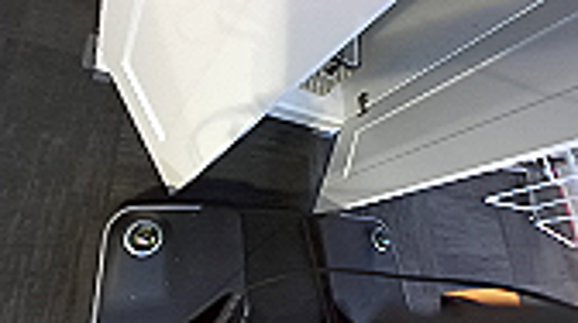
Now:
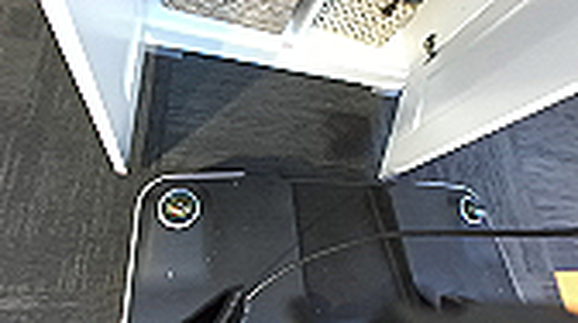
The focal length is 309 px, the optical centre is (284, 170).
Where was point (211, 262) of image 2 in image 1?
[169, 286]
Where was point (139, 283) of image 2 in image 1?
[104, 307]
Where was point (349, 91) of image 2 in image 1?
[295, 131]
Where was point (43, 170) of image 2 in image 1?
out of view
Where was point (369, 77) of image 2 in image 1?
[312, 121]
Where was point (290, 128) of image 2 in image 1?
[239, 160]
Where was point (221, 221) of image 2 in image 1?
[180, 249]
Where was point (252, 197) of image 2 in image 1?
[208, 228]
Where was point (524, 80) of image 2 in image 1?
[422, 148]
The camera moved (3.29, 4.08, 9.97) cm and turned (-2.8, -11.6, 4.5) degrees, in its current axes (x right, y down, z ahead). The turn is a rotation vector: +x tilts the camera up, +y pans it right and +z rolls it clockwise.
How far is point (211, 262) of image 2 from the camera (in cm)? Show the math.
In image 1: (169, 286)
Lens distortion: small
With the camera's turn undone = (169, 286) rotated by (2.8, 11.6, -4.5) degrees = (245, 270)
Shift in x = 245 - 211 = 34 px
Pixels from centre = 245 - 284 = -39 px
Depth = (focal length * move right - pixels from centre * move ahead) / shift = (309 * 3.29 - (-39) * 9.97) / 34 = (1016.61 - (-388.83)) / 34 = 1405.44 / 34 = 41.3 cm
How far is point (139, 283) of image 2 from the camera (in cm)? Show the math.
In image 1: (104, 307)
Lens distortion: small
With the camera's turn undone = (104, 307) rotated by (2.8, 11.6, -4.5) degrees = (192, 289)
Shift in x = 192 - 139 = 53 px
Pixels from centre = 192 - 284 = -92 px
Depth = (focal length * move right - pixels from centre * move ahead) / shift = (309 * 3.29 - (-92) * 9.97) / 53 = (1016.61 - (-917.24)) / 53 = 1933.85 / 53 = 36.5 cm
